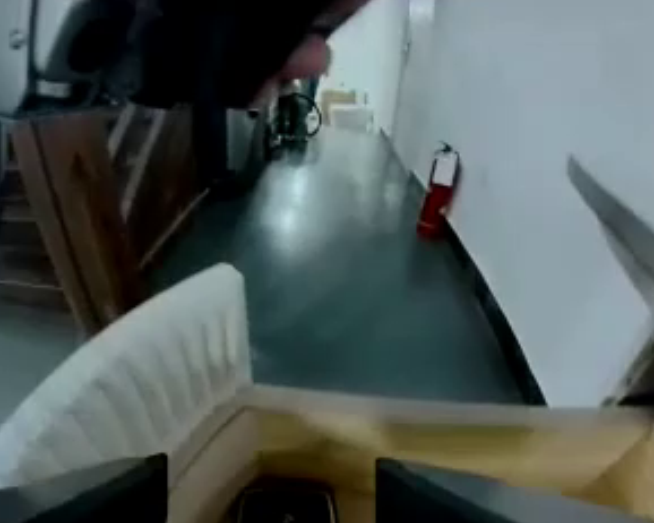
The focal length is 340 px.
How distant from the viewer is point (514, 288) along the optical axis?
1.126 m

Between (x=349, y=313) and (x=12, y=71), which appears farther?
(x=349, y=313)

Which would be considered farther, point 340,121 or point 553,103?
point 340,121

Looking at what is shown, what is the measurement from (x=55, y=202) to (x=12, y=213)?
2.480 ft

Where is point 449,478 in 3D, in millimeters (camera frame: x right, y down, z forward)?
(31, 50, 71)

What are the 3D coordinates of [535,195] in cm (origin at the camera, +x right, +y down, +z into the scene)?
(67.9, -22.0, 105.8)

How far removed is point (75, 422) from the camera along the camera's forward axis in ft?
0.275

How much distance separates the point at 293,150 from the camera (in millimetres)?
3165

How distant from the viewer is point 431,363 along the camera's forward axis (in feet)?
3.655

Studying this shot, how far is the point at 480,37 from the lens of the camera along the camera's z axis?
1.472 m

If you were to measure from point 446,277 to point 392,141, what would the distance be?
2.400 m

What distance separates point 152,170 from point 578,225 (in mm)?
1429

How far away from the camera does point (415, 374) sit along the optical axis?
1.067 meters

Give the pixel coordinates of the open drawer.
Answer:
(544, 458)

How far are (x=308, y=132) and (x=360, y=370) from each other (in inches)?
124.89

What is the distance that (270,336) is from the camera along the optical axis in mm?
1132

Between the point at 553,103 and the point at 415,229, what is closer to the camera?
the point at 553,103

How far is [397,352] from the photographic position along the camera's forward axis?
3.751ft
